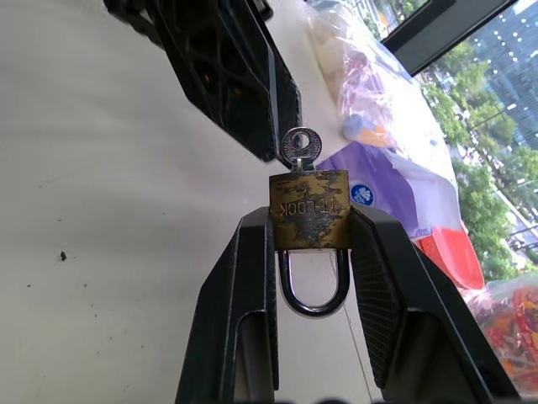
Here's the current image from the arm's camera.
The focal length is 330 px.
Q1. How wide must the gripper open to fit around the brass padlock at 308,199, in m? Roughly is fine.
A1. 0.02 metres.

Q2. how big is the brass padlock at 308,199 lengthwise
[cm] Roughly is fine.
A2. 6 centimetres.

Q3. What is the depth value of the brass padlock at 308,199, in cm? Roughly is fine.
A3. 10 centimetres.

